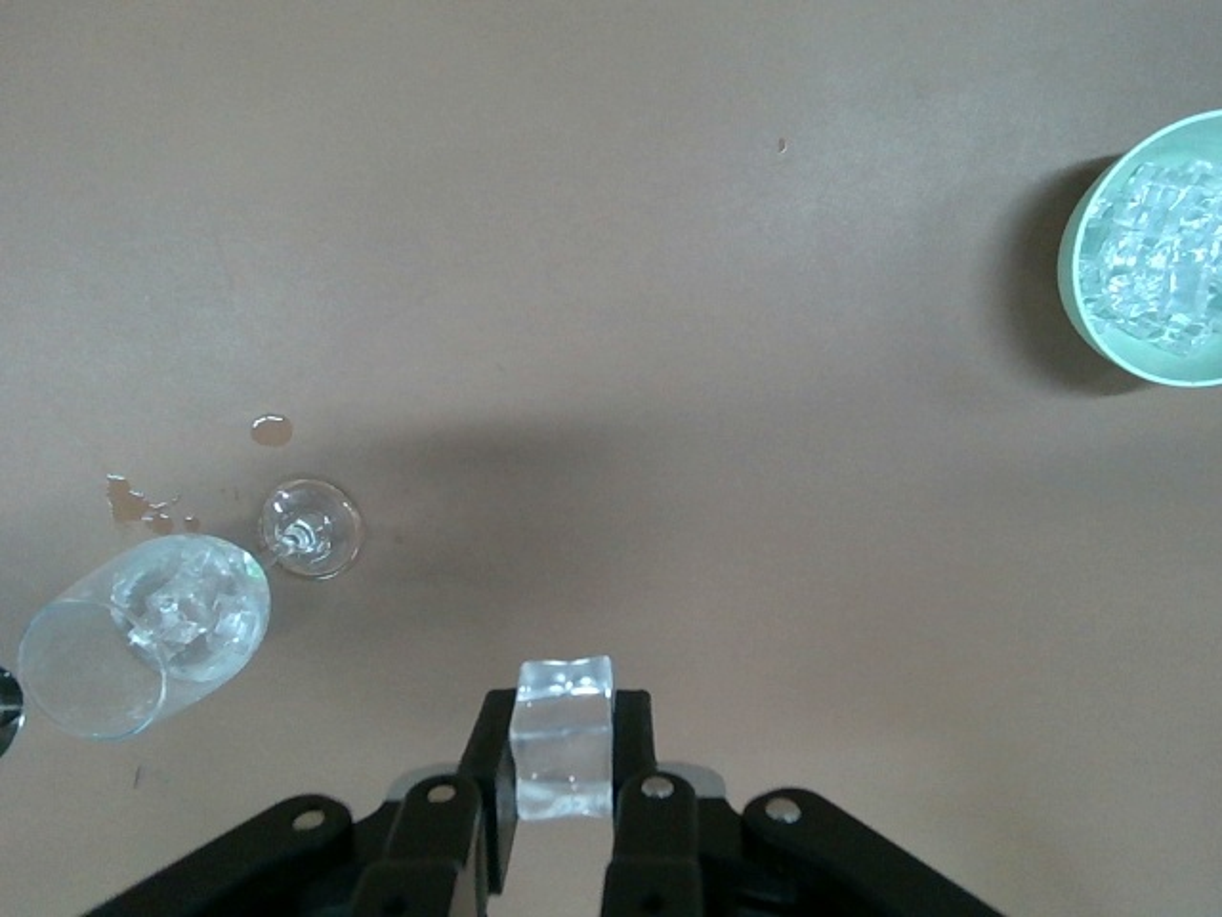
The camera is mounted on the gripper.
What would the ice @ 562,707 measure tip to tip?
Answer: 3.3 centimeters
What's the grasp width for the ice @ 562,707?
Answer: 1.9 centimeters
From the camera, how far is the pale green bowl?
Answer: 39.8 centimeters
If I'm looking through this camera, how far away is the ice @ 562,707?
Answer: 14.4 centimeters
